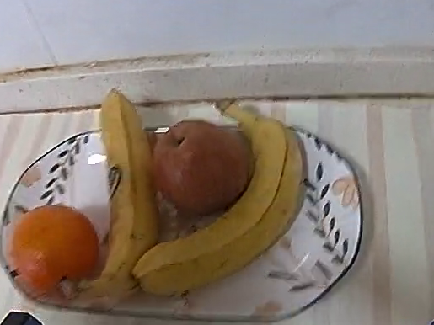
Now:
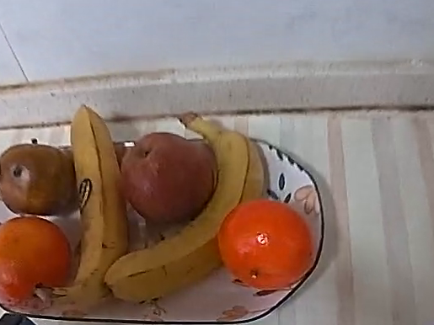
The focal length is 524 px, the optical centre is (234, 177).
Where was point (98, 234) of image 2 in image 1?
[127, 224]
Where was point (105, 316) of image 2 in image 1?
[133, 309]
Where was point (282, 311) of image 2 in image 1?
[317, 308]
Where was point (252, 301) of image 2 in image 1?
[287, 297]
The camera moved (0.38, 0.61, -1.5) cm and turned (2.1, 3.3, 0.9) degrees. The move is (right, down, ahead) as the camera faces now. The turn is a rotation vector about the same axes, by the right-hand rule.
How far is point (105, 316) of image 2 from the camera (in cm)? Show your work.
Match in image 1: (133, 309)
Lens distortion: too large to triangulate
Depth by eye: about 34.7 cm
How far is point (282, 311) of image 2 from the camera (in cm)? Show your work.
Match in image 1: (317, 308)
Lens distortion: too large to triangulate
Depth by eye: about 36.1 cm
